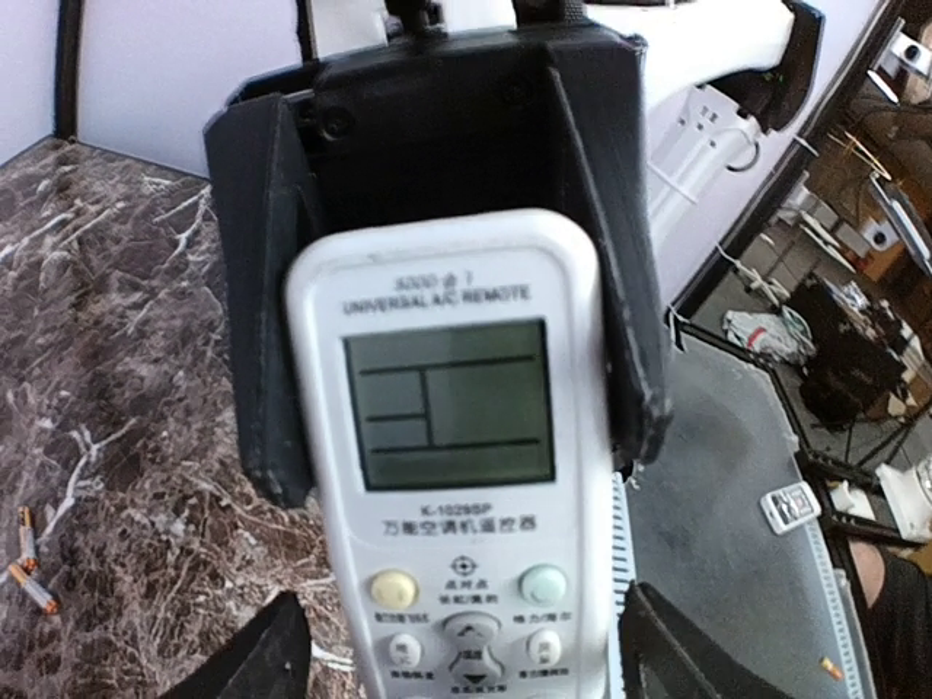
* **TCP delta to the white remote control near column 447, row 335:** 0.3cm to the left / 6.0cm up / 0.4cm forward
